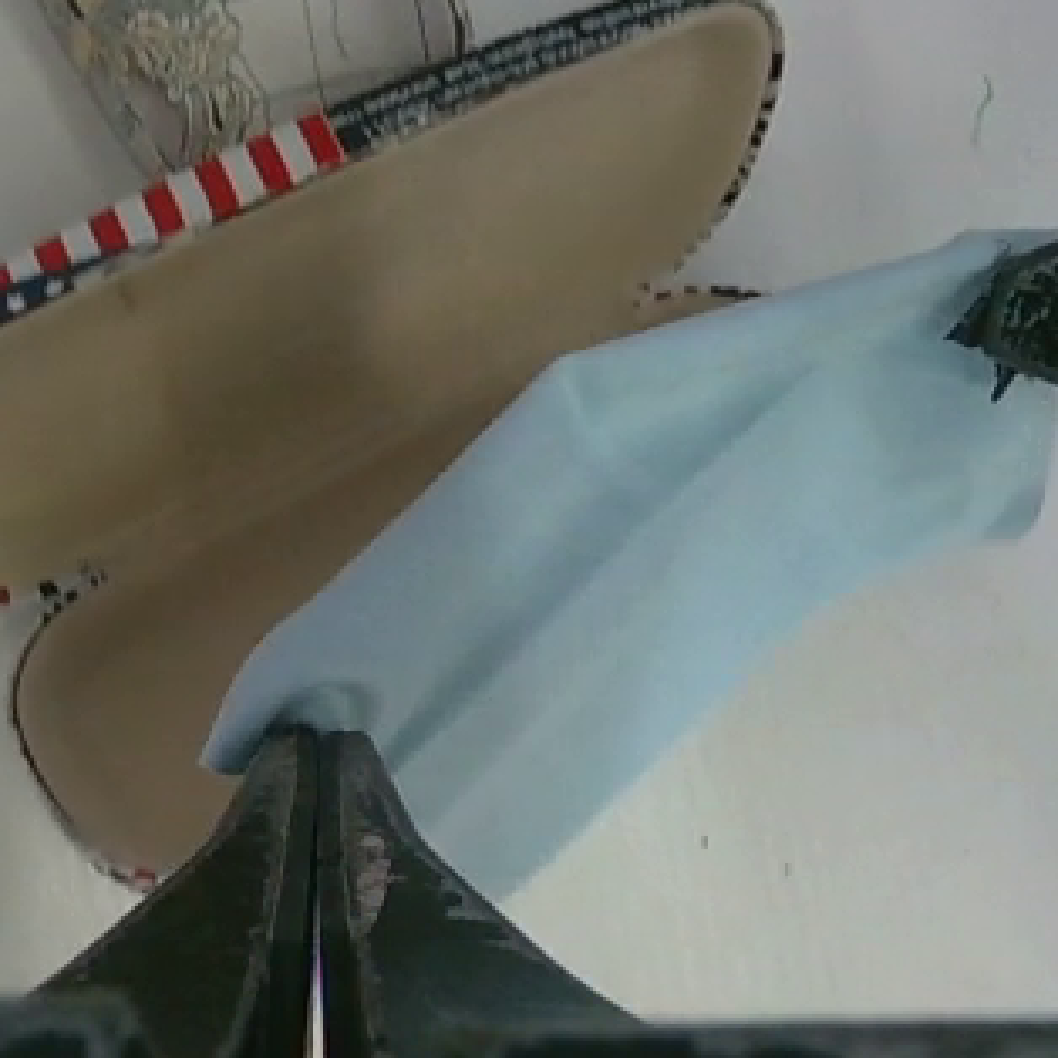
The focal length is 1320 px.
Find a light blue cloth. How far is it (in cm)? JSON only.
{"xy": [702, 476], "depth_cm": 15.3}
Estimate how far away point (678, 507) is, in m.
0.152
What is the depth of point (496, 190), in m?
0.208
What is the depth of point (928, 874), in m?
0.272
